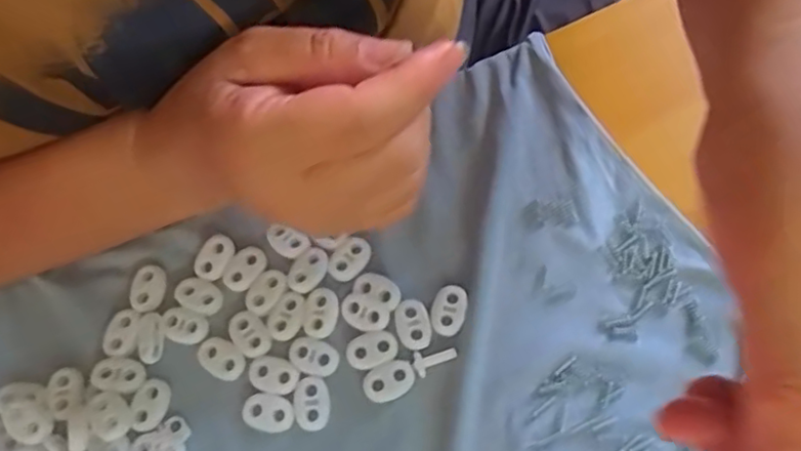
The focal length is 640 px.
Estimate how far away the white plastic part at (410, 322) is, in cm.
28.0
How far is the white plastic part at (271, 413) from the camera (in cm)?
27.4
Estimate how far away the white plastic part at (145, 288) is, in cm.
29.6
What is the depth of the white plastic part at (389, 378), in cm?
27.3
